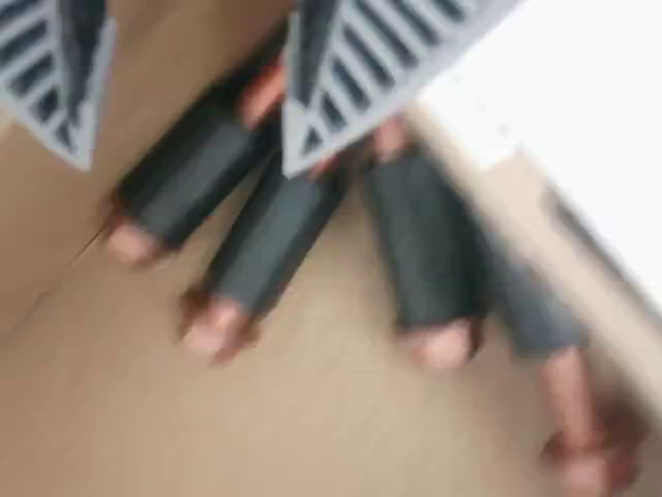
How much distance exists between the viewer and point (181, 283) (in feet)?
0.597

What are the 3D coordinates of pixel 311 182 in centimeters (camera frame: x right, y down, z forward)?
(-0.5, -2.0, 16.3)

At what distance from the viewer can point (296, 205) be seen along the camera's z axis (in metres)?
0.162

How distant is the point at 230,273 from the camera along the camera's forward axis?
161 mm

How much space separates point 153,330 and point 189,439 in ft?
0.135

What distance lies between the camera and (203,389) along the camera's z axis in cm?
17.2

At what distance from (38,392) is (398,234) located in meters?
0.137

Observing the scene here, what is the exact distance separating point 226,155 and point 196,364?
0.078 meters

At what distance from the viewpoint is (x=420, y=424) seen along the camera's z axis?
0.174m

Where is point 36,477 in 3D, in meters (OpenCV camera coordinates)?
(-0.096, 0.079, 0.156)

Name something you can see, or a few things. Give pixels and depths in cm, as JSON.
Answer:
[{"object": "cardboard box", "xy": [310, 434], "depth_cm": 17.2}]

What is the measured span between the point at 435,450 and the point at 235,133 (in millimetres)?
134

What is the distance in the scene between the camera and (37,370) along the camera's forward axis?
0.168m

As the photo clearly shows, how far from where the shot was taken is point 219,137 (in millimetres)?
159

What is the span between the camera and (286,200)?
0.528 feet
